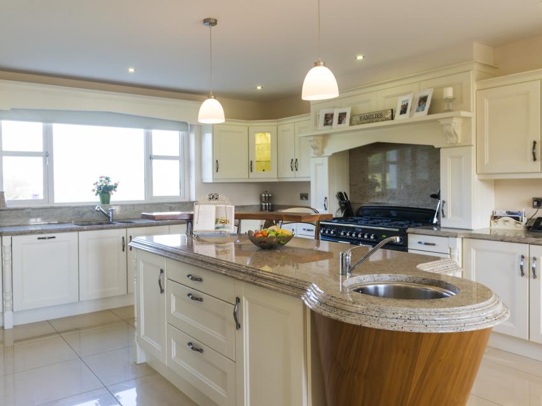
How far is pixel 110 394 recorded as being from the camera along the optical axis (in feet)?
9.20

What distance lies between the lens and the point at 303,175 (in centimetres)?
568

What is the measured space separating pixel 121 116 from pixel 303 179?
2.38 m

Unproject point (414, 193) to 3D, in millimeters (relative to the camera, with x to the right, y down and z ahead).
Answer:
(1545, -107, 4846)

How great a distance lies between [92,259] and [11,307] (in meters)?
0.85

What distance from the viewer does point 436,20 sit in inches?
134

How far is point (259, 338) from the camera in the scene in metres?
2.06

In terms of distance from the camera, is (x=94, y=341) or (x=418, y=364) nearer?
(x=418, y=364)

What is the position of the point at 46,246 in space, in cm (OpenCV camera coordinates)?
(-222, 43, 428)

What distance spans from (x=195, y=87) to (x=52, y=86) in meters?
1.64

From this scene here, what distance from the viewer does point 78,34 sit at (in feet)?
11.4

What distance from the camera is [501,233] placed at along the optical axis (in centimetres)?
374

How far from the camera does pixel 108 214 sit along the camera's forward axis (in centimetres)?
509

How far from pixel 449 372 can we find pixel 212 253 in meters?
1.39

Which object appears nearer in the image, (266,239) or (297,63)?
(266,239)

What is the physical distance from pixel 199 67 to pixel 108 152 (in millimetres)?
1649

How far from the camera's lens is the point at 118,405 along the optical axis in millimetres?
2658

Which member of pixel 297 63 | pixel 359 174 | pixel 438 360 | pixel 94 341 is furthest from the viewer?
pixel 359 174

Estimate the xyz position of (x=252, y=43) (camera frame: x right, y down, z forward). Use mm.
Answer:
(-160, -1394, 3838)

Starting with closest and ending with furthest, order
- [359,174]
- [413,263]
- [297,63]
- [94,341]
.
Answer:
[413,263]
[94,341]
[297,63]
[359,174]

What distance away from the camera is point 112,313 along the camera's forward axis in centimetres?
460

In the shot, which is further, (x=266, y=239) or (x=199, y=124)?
(x=199, y=124)

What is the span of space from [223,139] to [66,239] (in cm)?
235
